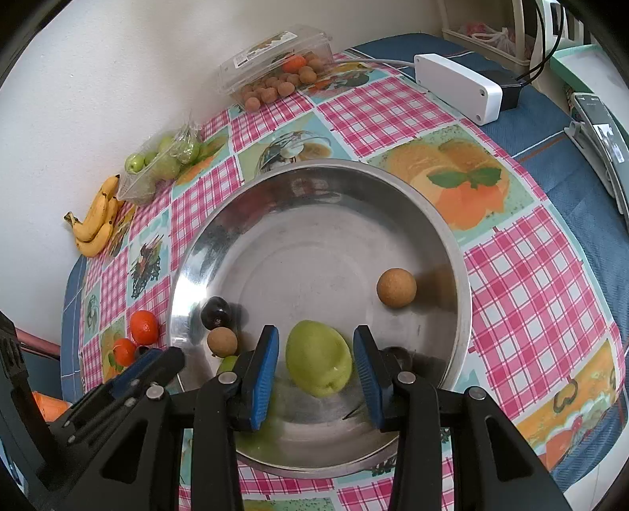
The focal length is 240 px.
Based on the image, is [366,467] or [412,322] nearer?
[366,467]

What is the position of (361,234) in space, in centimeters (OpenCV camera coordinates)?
(3.6, -1.6, 18.3)

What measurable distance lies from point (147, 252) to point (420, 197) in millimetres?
353

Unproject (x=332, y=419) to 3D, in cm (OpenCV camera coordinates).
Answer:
(1.3, 11.0, 13.7)

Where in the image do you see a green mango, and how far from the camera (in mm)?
(318, 362), 107 mm

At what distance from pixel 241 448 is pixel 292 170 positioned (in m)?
0.216

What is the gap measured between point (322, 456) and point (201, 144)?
1.439 feet

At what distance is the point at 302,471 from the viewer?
0.101 m

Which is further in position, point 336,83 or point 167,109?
point 167,109

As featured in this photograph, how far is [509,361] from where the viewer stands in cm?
10.9

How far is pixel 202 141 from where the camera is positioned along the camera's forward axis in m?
0.352

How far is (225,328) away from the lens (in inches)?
6.93

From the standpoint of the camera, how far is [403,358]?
0.124 metres

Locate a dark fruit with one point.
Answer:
(396, 354)

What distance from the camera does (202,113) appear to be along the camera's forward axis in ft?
1.269

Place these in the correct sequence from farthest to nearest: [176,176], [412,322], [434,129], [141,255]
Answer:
[176,176] > [141,255] > [434,129] > [412,322]

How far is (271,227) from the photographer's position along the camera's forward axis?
21.7cm

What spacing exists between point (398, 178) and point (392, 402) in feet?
0.452

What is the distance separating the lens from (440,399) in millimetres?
65
